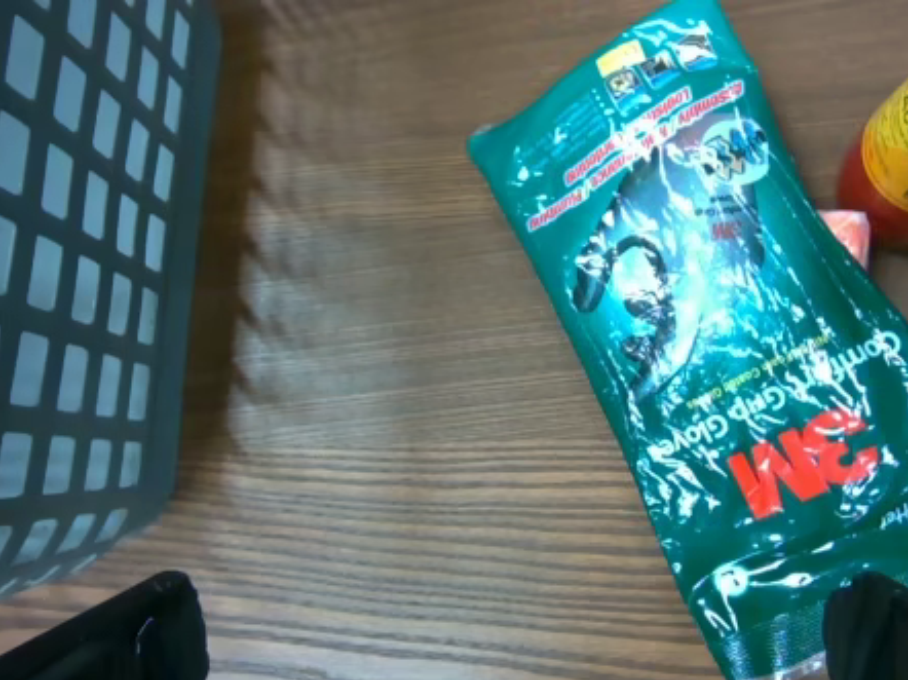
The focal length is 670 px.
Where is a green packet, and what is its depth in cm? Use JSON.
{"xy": [822, 473], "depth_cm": 27.1}
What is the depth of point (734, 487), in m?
0.287
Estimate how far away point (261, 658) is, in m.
0.335
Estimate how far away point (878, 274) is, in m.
0.323
